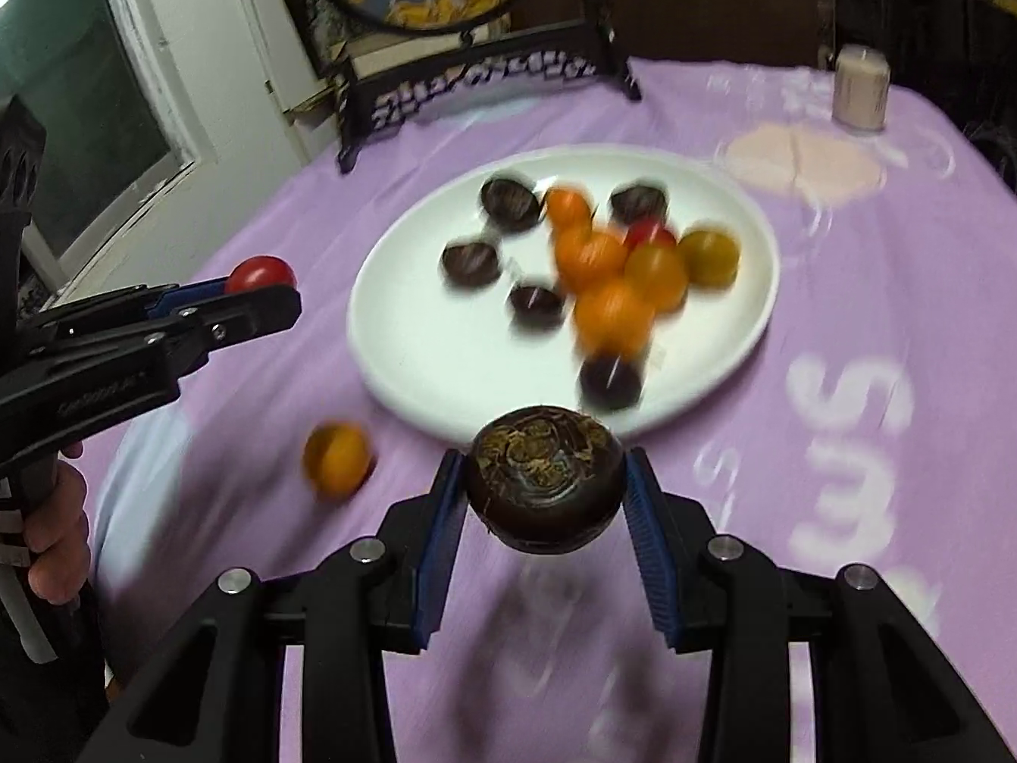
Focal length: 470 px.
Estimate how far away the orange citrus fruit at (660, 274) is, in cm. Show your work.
True span ≈ 3.7 cm
Edge pixels: (635, 249), (684, 299)
Span in pixels = √((684 - 635)² + (299 - 249)²) = 70 px
Distance = focal length × true span / span in pixels = 470 × 3.7 / 70 = 24.8 cm
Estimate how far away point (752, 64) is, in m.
0.937
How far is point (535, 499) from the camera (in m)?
0.101
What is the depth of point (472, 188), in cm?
34.5
